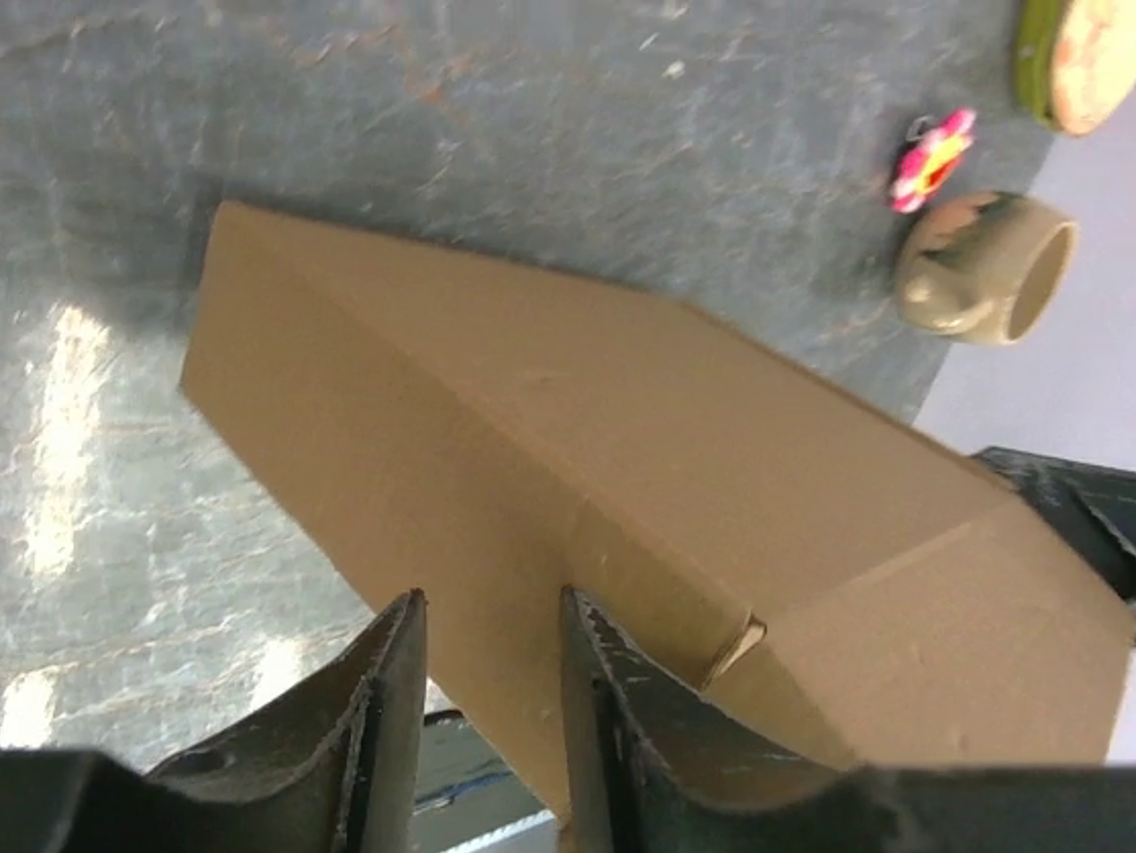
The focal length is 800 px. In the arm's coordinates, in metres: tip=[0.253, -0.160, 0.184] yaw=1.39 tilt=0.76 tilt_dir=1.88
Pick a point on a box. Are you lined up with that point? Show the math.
Box: pixel (492, 433)
Spot straight below the gripper: (176, 355)
Error right in the image ≈ 0.022 m
Error up in the image ≈ 0.015 m (measured in the arm's xy plane; from this camera angle, the point appears below the landing spot)
Image right, in the arm's axes = (cos(yaw), sin(yaw)) = (cos(1.39), sin(1.39)) = (0.180, 0.984)
Image up, in the arm's axes = (-sin(yaw), cos(yaw)) = (-0.984, 0.180)
Move = error right * image right + error up * image up = 0.022 * (0.180, 0.984) + 0.015 * (-0.984, 0.180) = (-0.011, 0.024) m
Target = tip + move = (0.253, -0.160) + (-0.011, 0.024) = (0.242, -0.136) m
Length of the move = sqrt((-0.011)^2 + 0.024^2) = 0.026 m
Lined up (within 0.02 m)? 0.026 >= 0.02, so no
